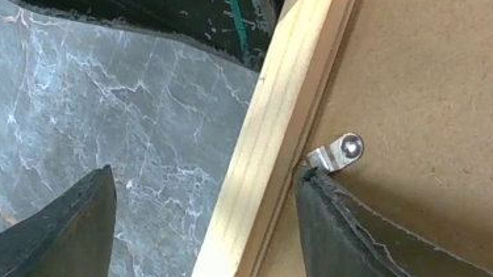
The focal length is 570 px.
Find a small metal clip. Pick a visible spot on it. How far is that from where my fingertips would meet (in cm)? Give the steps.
Where the fingertips would meet: pixel (205, 180), depth ~ 15.0 cm
Small metal clip: pixel (331, 156), depth ~ 15.0 cm
Ahead = object depth - fingertip depth = 15.0 - 15.0 = 0.0 cm
Right of the fingertips ~ 3.3 cm
Down from the fingertips ~ -0.6 cm
Total distance = sqrt(ahead**2 + right**2 + down**2) = sqrt(0.0**2 + 3.3**2 + (-0.6)**2) = 3.4 cm
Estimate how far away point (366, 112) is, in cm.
14.5
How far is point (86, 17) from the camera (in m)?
0.146
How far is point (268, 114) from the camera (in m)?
0.156
